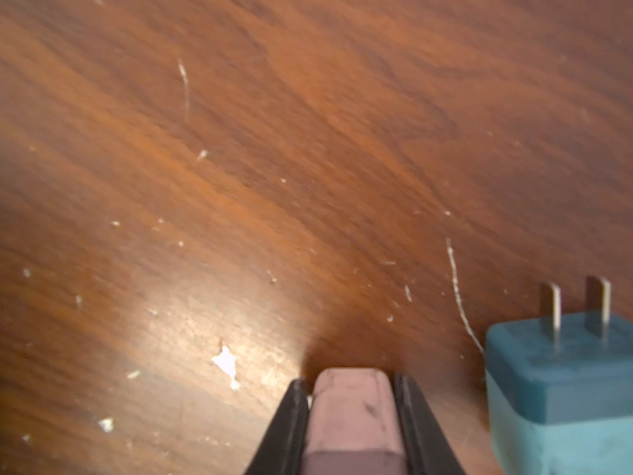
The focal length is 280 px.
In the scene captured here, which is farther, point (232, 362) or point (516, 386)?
point (232, 362)

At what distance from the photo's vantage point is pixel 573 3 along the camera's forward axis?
70 millimetres

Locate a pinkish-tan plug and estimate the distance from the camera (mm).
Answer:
(348, 402), 80 mm

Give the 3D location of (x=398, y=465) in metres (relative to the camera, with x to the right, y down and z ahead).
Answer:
(0.019, 0.048, 0.062)

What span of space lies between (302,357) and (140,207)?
69 millimetres

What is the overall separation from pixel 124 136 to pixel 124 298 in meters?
0.048

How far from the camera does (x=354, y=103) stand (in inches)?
3.15

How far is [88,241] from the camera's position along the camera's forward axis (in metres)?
0.094

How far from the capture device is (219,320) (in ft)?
0.316

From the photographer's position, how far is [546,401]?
65mm

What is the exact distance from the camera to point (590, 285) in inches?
3.23

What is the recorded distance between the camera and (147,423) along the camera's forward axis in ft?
0.347

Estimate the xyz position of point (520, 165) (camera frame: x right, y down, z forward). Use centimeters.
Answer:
(6.0, -2.0, 7.9)

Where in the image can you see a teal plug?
(583,376)

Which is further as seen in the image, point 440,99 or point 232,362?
point 232,362

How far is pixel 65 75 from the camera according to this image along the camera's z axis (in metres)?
0.085

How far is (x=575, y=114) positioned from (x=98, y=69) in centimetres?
13.6

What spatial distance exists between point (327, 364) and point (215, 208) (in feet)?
0.198

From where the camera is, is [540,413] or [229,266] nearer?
[540,413]
